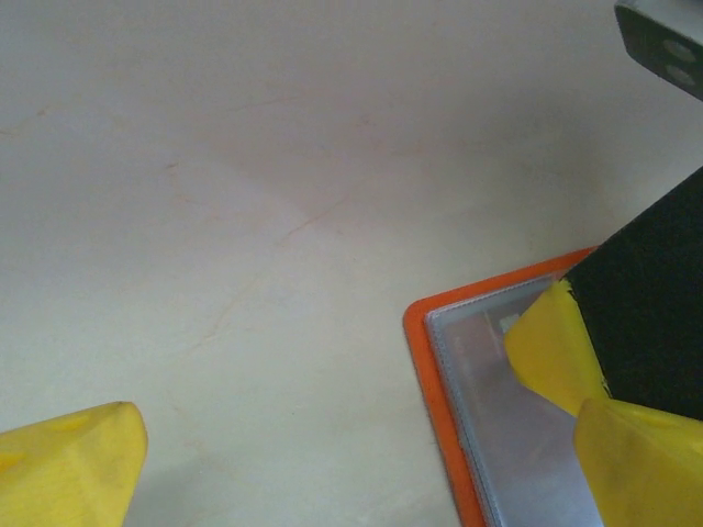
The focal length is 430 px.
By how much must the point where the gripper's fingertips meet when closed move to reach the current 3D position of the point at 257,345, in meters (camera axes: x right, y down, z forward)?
(-0.033, -0.008, 0.048)

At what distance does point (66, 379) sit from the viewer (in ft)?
0.422

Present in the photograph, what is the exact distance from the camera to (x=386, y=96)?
0.537 feet

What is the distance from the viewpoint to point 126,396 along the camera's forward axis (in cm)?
13.1

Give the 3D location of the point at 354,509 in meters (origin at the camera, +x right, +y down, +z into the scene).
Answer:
(0.001, 0.082, 0.141)

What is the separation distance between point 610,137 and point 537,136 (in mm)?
36

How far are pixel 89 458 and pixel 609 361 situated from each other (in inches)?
4.04

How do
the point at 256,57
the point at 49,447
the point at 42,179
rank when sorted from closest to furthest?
the point at 49,447
the point at 42,179
the point at 256,57

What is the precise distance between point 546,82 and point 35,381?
0.706ft

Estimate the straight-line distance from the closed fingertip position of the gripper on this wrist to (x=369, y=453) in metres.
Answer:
0.059

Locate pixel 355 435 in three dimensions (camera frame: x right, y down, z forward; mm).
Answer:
(1, 58, 145)

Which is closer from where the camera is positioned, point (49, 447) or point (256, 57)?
point (49, 447)

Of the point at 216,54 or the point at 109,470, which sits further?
the point at 216,54

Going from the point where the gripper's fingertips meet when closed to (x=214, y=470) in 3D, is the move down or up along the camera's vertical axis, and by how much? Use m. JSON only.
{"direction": "down", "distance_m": 0.030}

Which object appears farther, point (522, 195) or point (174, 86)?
point (522, 195)

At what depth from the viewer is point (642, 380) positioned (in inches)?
3.36

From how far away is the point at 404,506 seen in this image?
0.476ft

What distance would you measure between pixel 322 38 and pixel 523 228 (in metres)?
0.106

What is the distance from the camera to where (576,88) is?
18.4 centimetres

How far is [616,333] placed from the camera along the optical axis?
0.290ft

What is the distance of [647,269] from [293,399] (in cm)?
10.6

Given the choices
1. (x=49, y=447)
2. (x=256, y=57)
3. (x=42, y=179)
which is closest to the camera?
(x=49, y=447)

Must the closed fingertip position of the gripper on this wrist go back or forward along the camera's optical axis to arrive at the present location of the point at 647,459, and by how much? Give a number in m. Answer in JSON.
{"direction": "back", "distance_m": 0.021}

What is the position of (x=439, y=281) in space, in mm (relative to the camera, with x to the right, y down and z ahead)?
(32, 7, 159)

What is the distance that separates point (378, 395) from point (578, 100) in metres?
0.149

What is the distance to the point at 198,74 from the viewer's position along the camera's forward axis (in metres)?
0.149

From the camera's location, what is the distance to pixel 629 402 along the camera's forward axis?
0.087m
